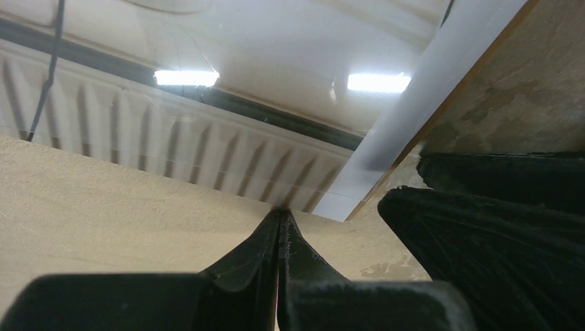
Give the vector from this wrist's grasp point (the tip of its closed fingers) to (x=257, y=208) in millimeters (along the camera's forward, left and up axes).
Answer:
(-6, 11, 5)

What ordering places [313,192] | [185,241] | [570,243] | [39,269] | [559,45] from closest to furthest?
1. [570,243]
2. [559,45]
3. [313,192]
4. [185,241]
5. [39,269]

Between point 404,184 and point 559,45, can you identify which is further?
point 404,184

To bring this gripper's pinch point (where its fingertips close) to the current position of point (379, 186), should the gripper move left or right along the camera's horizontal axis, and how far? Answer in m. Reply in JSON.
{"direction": "right", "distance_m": 0.045}

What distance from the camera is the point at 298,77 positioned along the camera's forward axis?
9.1 centimetres

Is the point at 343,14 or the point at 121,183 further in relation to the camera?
the point at 121,183

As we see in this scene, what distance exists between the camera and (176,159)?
0.372 ft

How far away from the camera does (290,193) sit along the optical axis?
0.411 ft

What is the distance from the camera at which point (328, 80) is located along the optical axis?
9.1cm

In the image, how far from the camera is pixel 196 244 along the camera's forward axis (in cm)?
16.5

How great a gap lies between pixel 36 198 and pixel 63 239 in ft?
0.120

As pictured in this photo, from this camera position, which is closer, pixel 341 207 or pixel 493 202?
pixel 493 202

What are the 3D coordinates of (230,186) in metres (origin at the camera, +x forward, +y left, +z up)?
(0.123, 0.028, -0.008)

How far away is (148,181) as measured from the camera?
128 mm

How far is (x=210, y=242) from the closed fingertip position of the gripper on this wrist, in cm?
4.6

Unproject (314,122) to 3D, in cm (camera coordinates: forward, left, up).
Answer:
(10.1, -0.6, 1.6)

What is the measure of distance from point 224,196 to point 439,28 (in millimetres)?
105

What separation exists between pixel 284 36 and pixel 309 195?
6.6 cm

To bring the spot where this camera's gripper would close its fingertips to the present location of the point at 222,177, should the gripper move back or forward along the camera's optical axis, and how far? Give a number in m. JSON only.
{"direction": "back", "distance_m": 0.029}

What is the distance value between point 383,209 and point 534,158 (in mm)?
48

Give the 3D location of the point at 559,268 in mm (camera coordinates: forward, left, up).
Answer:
(63, -57, -22)

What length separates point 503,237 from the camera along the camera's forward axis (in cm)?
7.2

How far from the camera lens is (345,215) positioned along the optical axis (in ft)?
0.441

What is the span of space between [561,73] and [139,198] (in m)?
0.170

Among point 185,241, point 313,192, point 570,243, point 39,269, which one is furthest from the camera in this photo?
point 39,269

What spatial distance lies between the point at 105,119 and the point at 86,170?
0.037m

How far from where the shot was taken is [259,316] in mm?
60
